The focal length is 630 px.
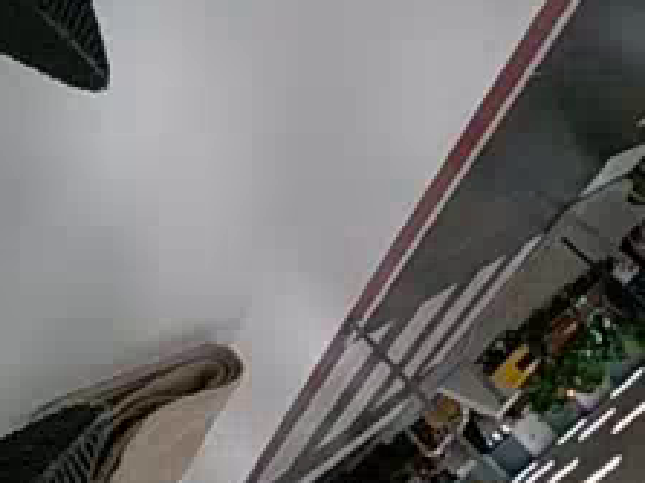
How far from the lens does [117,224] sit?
1.162 ft

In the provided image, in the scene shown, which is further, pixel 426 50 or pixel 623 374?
pixel 623 374

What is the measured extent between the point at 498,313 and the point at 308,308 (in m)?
7.359

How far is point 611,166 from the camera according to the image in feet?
20.667

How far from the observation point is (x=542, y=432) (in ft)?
33.619

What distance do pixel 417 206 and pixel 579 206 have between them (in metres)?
3.776

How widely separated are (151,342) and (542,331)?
10503mm

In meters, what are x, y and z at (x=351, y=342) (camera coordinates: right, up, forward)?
(0.199, -0.675, 4.174)

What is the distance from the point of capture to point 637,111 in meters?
5.362

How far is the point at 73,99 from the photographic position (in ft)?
0.907

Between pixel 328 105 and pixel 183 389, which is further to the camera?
pixel 183 389

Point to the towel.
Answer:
[163, 467]

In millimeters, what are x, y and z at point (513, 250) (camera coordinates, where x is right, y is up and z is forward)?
(1802, -82, 5805)

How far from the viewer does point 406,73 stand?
455 mm

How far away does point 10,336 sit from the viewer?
0.361 m

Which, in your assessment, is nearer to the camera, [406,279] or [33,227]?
[33,227]

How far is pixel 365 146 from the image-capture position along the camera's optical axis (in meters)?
0.493

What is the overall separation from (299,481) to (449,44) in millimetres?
6644
